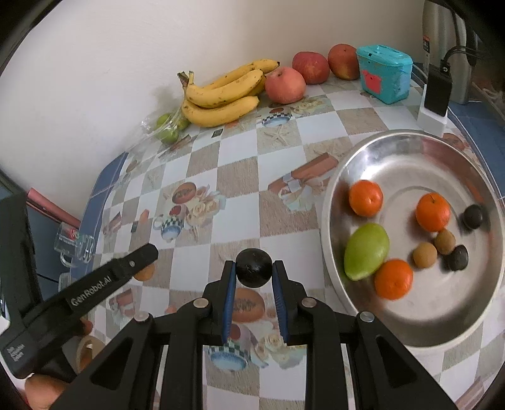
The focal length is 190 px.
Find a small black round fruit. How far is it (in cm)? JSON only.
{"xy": [253, 264], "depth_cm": 11.5}
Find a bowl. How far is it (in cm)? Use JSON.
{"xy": [381, 161], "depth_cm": 18.1}
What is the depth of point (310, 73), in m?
0.275
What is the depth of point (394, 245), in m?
0.153
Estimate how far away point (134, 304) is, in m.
0.252
